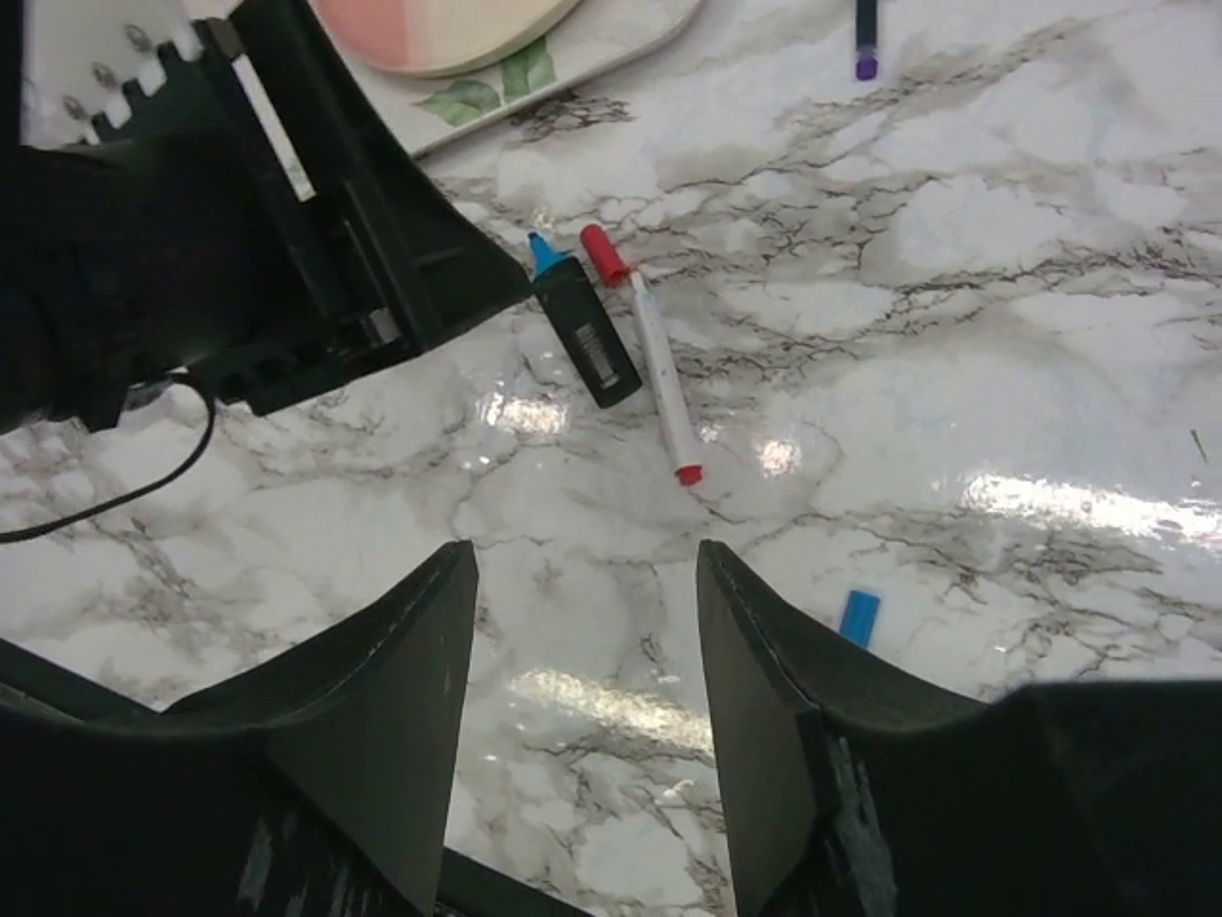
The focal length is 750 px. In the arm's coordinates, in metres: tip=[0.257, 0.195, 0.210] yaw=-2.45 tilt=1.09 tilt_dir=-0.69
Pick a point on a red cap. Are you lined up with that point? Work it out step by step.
Red cap: pixel (608, 266)
Going straight down, the gripper lands at: (761, 581)
Gap right in the image ≈ -0.063 m
Gap up in the image ≈ 0.152 m
Image right, in the arm's axes = (cos(yaw), sin(yaw)) = (cos(-2.45), sin(-2.45)) = (-0.770, -0.638)
Image up, in the arm's axes = (-sin(yaw), cos(yaw)) = (0.638, -0.770)
Move = gap right × image right + gap up × image up = -0.063 × (-0.770, -0.638) + 0.152 × (0.638, -0.770) = (0.145, -0.077) m
Goal = tip + move = (0.257, 0.195) + (0.145, -0.077) = (0.402, 0.118) m
Distance to move = √(0.145² + (-0.077)²) = 0.164 m
Lined up (within 0.02 m)? 0.164 ≥ 0.02, so no
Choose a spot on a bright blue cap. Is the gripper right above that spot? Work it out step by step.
Bright blue cap: pixel (545, 256)
Going straight down, the gripper lands at: (761, 581)
Gap right in the image ≈ -0.095 m
Gap up in the image ≈ 0.162 m
Image right, in the arm's axes = (cos(yaw), sin(yaw)) = (cos(-2.45), sin(-2.45)) = (-0.770, -0.638)
Image up, in the arm's axes = (-sin(yaw), cos(yaw)) = (0.638, -0.770)
Move = gap right × image right + gap up × image up = -0.095 × (-0.770, -0.638) + 0.162 × (0.638, -0.770) = (0.177, -0.064) m
Goal = tip + move = (0.257, 0.195) + (0.177, -0.064) = (0.434, 0.131) m
Distance to move = √(0.177² + (-0.064)²) = 0.188 m
Lined up (within 0.02 m)? 0.188 ≥ 0.02, so no
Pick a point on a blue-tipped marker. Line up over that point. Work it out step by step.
Blue-tipped marker: pixel (863, 606)
Going straight down, the gripper lands at: (761, 581)
Gap right in the image ≈ 0.043 m
Gap up in the image ≈ -0.011 m
Image right, in the arm's axes = (cos(yaw), sin(yaw)) = (cos(-2.45), sin(-2.45)) = (-0.770, -0.638)
Image up, in the arm's axes = (-sin(yaw), cos(yaw)) = (0.638, -0.770)
Move = gap right × image right + gap up × image up = 0.043 × (-0.770, -0.638) + (-0.011) × (0.638, -0.770) = (-0.040, -0.019) m
Goal = tip + move = (0.257, 0.195) + (-0.040, -0.019) = (0.217, 0.176) m
Distance to move = √((-0.040)² + (-0.019)²) = 0.044 m
Lined up before moving (within 0.02 m)? 0.044 ≥ 0.02, so no
